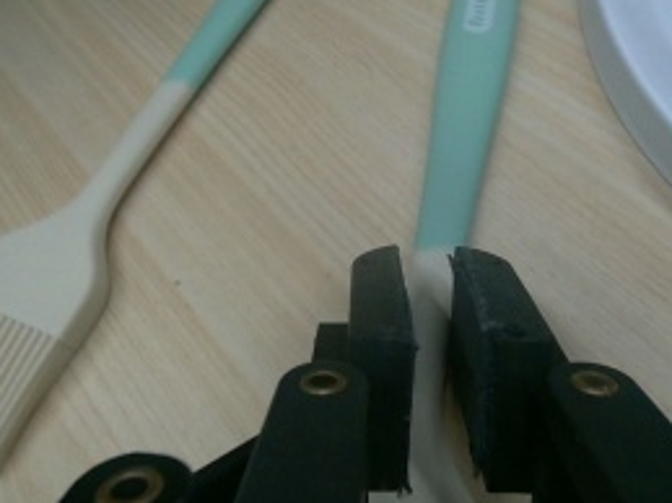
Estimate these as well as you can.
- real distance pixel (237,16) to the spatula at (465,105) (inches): 2.7
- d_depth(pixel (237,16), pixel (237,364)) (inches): 1.5
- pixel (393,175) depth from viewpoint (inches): 5.2
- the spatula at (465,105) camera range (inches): 5.1
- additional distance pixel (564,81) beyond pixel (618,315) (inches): 1.1
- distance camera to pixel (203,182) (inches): 5.5
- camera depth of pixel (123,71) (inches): 6.4
